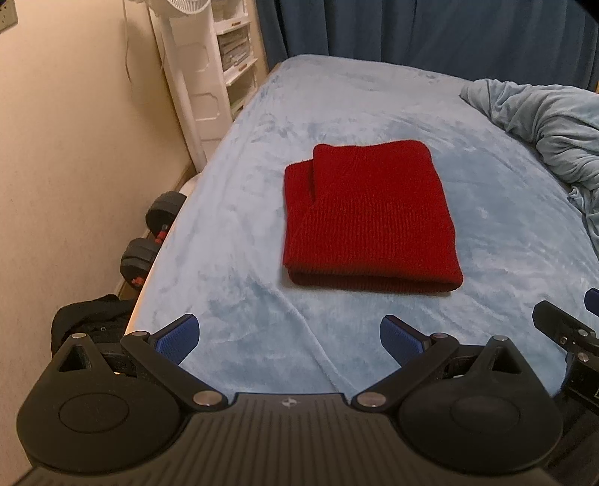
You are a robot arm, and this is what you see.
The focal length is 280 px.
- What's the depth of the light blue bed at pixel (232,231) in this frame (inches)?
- 18.4 inches
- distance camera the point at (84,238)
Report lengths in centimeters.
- 69.2 centimeters
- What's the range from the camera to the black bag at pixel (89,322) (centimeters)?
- 45.9 centimeters
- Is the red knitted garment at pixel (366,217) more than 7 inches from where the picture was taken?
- yes
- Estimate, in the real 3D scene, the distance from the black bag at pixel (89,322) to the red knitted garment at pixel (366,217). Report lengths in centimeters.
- 56.5 centimeters
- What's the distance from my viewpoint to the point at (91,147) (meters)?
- 0.661 meters
